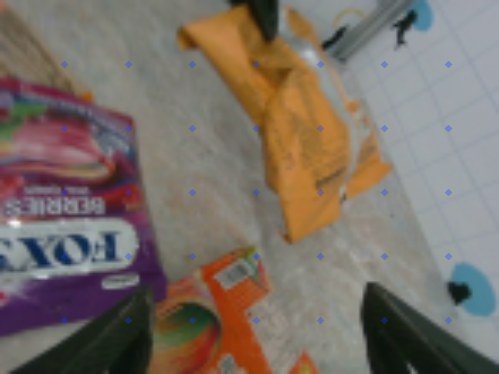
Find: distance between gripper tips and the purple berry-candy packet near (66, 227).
About 15.1 cm
